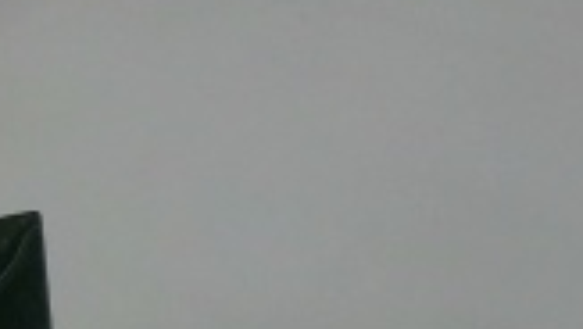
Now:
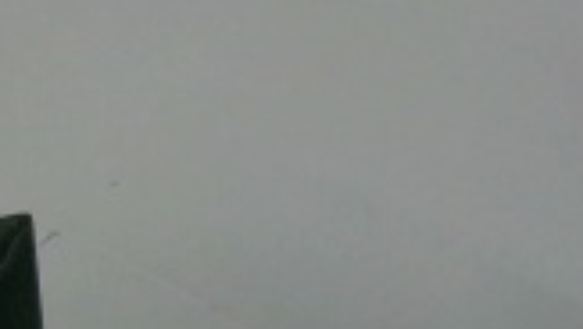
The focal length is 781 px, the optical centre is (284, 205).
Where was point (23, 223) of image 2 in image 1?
on the gripper
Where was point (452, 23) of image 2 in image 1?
out of view
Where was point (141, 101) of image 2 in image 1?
out of view
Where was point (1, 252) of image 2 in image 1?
on the gripper
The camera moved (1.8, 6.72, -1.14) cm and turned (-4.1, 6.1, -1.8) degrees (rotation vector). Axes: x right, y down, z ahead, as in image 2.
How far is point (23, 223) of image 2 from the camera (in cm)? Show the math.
Same point in image 1: it moves with the camera, so can't triangulate
Depth by eye ≈ 9.1 cm
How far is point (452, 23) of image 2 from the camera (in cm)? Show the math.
Same point in image 1: out of view, so can't triangulate
Depth by eye ≈ 20.4 cm
